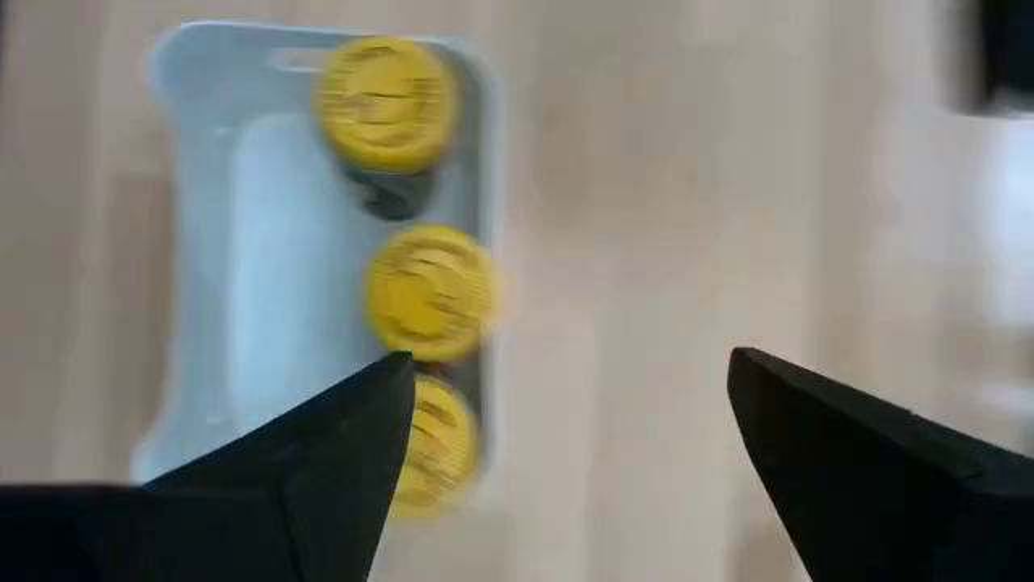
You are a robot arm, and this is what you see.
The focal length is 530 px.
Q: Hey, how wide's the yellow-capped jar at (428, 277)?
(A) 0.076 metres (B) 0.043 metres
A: (B) 0.043 metres
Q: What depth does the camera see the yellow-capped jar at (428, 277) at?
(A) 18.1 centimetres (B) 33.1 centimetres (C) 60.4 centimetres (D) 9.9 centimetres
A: (A) 18.1 centimetres
